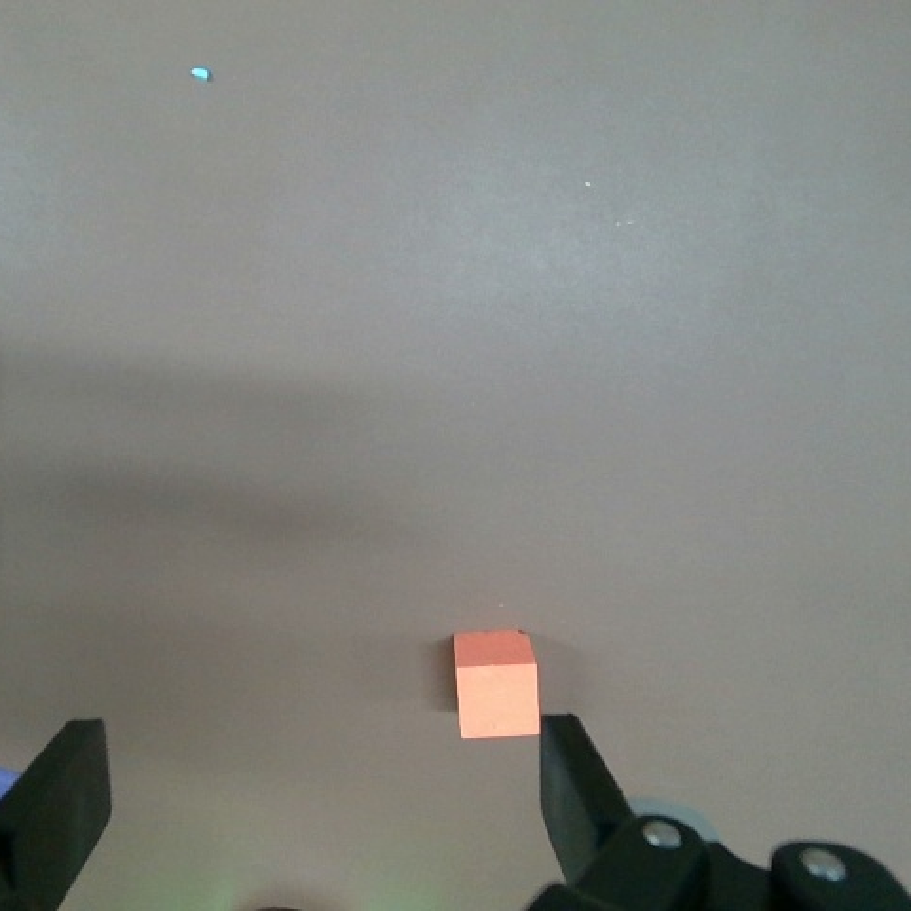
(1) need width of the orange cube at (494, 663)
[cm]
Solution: 5.9 cm
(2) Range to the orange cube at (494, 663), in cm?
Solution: 55.1 cm
